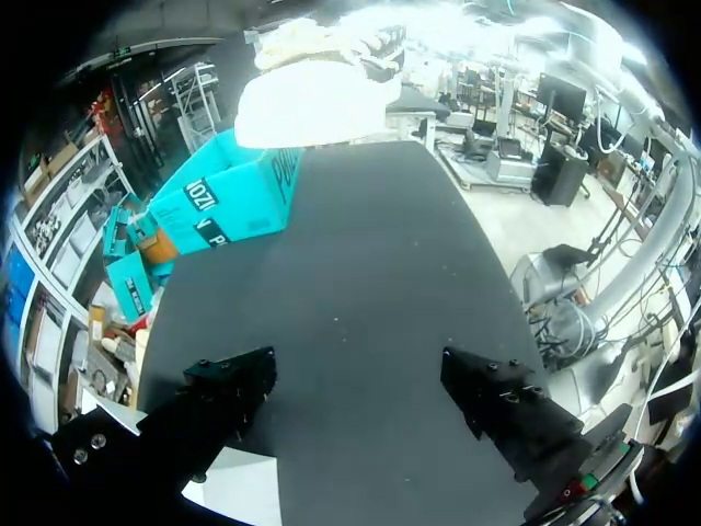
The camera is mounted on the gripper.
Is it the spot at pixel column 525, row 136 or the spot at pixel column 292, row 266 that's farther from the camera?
the spot at pixel column 525, row 136

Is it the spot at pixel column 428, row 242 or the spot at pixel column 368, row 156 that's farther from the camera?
the spot at pixel column 368, row 156

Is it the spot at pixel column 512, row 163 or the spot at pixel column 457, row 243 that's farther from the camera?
the spot at pixel column 512, row 163

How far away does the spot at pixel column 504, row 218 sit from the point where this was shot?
about 1453 mm

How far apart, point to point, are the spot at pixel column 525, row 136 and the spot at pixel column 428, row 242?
about 3753 mm

